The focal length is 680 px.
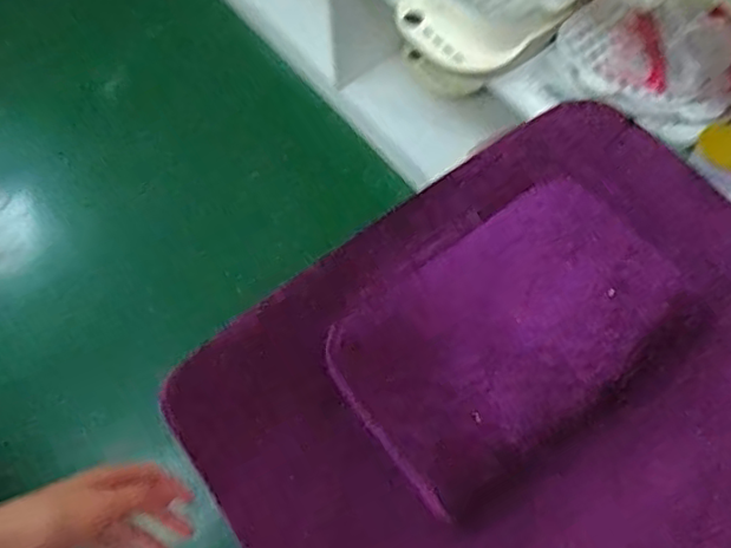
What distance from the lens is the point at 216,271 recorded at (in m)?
1.780

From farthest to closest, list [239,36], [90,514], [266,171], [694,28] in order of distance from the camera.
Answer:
[266,171] > [239,36] > [694,28] > [90,514]

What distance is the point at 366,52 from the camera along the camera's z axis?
1.732m

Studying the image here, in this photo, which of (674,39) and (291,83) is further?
(291,83)

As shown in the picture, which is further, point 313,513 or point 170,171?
point 170,171

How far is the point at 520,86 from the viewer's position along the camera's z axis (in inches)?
45.90

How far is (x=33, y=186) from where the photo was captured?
158.8 centimetres

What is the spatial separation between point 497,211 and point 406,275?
0.135 meters

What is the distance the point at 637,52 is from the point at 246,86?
87.1cm

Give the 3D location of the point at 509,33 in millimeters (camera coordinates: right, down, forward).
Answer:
(238, -397, 1129)

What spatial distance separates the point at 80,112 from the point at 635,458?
129.8cm

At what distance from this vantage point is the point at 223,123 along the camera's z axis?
1.608m

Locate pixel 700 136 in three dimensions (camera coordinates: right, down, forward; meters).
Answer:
(0.477, -0.196, 0.974)

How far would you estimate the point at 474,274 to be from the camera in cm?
76.0

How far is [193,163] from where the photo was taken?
5.339 ft

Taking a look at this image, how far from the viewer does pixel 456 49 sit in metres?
1.163

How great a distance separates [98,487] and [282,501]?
340 mm

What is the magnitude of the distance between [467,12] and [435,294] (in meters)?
0.612

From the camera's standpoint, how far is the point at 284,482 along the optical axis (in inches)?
29.94

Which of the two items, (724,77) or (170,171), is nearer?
(724,77)

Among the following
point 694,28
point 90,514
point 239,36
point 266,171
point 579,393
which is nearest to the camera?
point 90,514

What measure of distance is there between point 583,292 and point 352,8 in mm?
1128

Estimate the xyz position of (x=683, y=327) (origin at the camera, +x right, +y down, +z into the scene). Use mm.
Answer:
(342, 58, 737)
